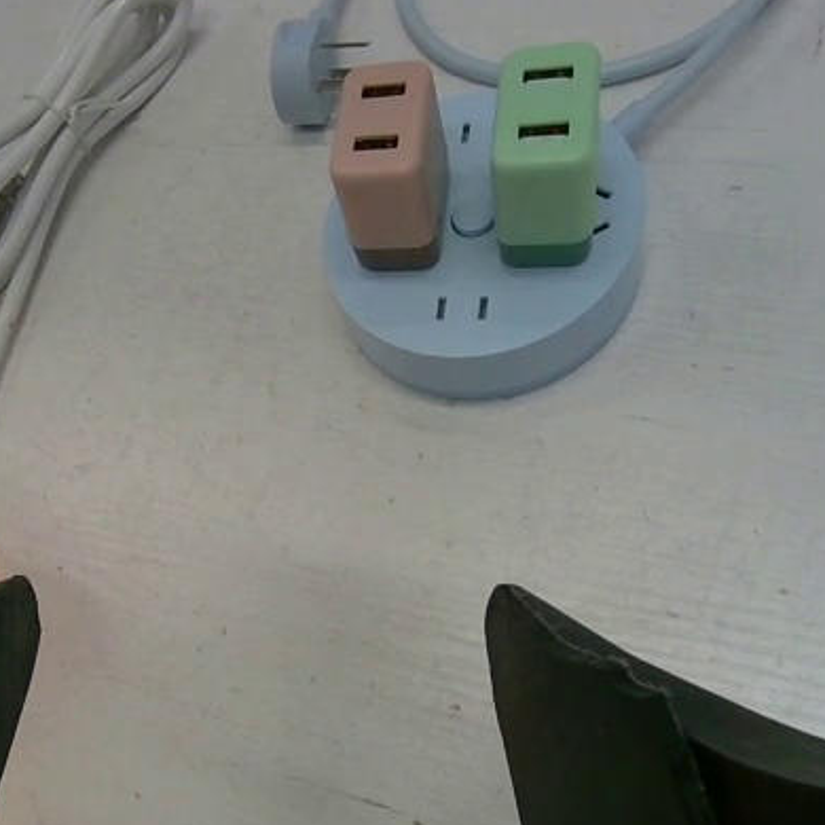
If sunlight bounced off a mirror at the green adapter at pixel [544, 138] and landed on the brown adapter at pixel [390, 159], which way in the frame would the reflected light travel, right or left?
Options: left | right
left
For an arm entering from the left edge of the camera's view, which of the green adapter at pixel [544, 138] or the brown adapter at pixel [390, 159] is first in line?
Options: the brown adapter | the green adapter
the brown adapter
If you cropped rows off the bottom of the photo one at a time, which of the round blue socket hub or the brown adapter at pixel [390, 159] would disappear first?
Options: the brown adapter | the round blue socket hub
the round blue socket hub
